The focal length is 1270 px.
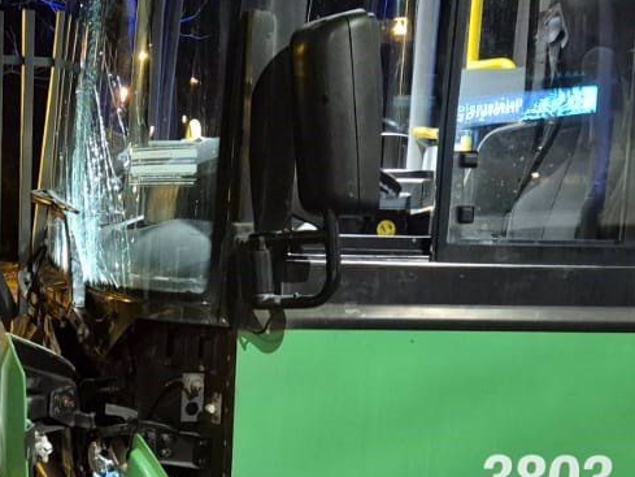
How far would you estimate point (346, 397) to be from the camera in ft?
11.6

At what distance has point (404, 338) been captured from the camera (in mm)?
3578

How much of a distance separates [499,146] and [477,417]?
742mm

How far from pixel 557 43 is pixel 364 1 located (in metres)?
0.54

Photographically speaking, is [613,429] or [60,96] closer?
[613,429]

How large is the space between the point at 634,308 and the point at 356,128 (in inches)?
42.8

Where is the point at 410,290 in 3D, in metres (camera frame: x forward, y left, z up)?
(3.59, -0.24, -0.15)

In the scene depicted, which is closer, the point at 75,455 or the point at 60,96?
the point at 75,455

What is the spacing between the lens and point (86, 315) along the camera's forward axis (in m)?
4.23

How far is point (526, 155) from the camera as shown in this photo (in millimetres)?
3708

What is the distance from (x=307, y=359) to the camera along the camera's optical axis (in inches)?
138

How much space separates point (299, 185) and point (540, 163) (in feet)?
2.68

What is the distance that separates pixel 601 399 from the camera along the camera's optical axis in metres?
3.72

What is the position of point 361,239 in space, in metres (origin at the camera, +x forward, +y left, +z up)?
(3.57, -0.11, -0.01)

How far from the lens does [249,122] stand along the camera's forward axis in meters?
3.46

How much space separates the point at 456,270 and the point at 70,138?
1.59 m

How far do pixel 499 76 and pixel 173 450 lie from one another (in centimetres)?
136

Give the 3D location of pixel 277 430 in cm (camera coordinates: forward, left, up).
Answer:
(349, 11, -52)

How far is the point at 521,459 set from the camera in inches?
145

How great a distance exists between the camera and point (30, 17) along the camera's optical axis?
5.98 m

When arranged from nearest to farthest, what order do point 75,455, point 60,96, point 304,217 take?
point 304,217 < point 75,455 < point 60,96

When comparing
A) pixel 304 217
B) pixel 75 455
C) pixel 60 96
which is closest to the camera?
pixel 304 217
